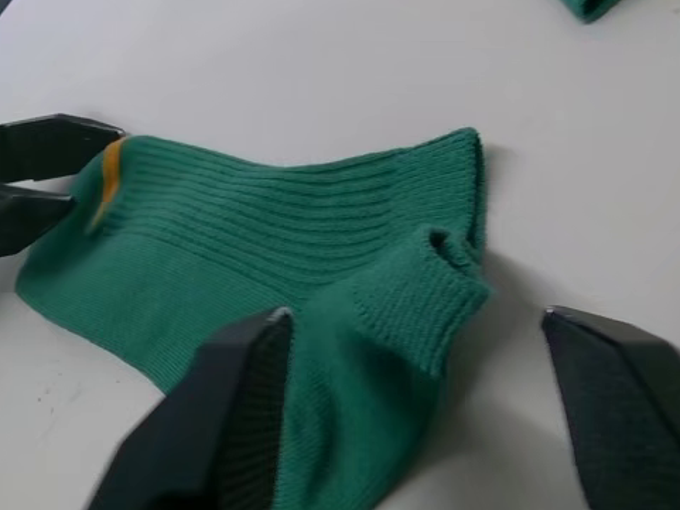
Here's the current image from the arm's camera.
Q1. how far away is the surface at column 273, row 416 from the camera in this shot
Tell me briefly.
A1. Roughly 0.088 m.

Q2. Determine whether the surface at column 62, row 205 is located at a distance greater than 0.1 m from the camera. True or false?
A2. true

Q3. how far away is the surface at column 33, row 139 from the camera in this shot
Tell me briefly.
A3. 0.261 m or so.

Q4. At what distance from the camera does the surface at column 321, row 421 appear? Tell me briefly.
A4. The surface at column 321, row 421 sits about 0.127 m away.

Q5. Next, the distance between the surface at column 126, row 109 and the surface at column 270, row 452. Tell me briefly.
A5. It's about 0.238 m.

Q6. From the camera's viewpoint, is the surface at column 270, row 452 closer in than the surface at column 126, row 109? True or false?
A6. true

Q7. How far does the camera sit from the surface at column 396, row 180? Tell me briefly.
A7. It's roughly 0.146 m from the lens.

